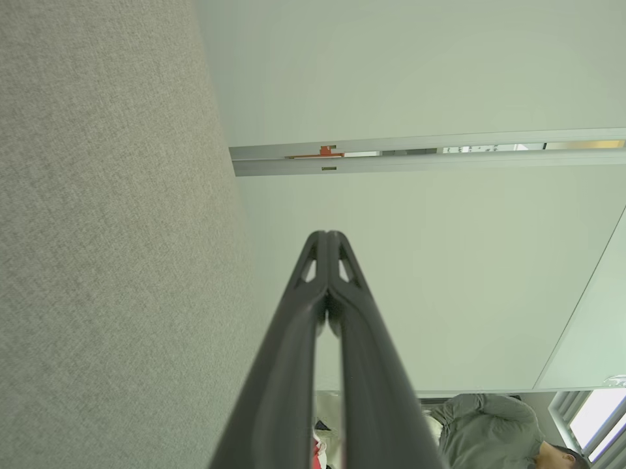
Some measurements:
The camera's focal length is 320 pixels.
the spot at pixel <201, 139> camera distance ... 32.9 cm
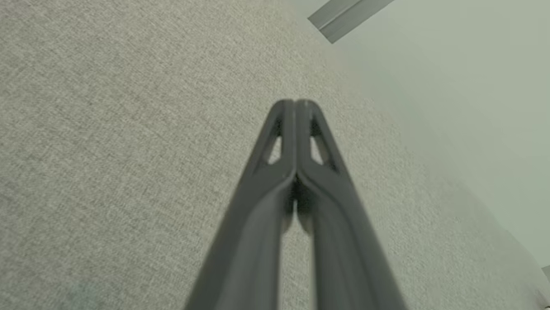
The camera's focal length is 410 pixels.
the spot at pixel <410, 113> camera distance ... 88.0 cm
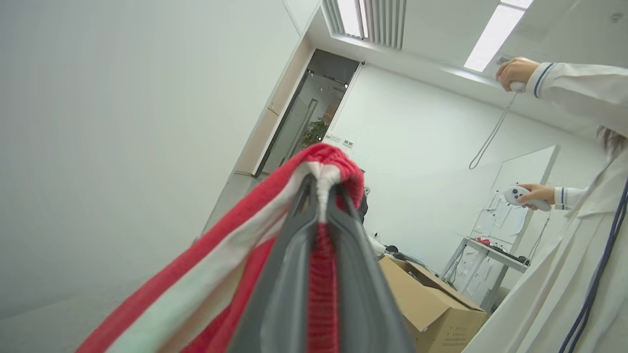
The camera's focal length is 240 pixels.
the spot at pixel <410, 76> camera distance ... 335.3 cm
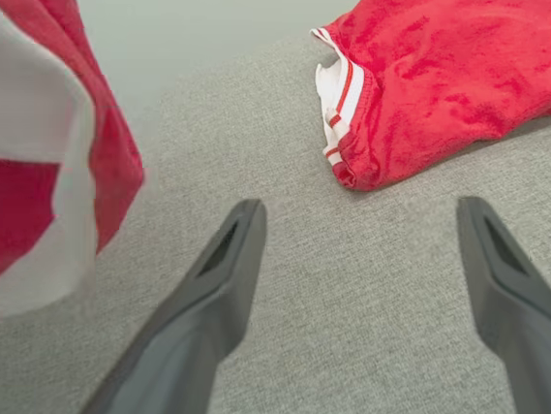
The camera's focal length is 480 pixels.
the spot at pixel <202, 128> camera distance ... 36.4 cm
